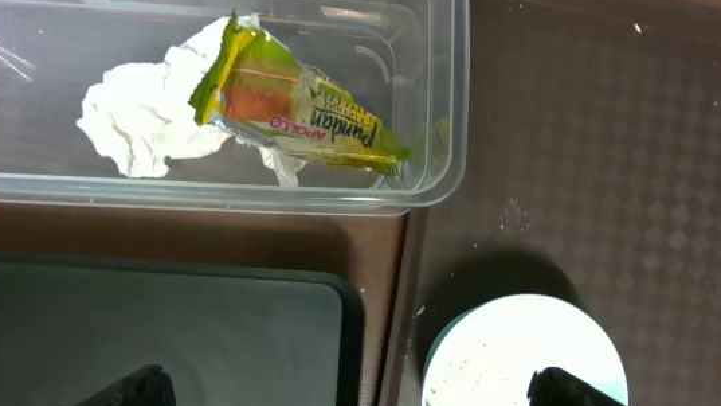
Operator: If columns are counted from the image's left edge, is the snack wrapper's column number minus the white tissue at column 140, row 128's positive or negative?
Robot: positive
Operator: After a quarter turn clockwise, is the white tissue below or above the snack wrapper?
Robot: above
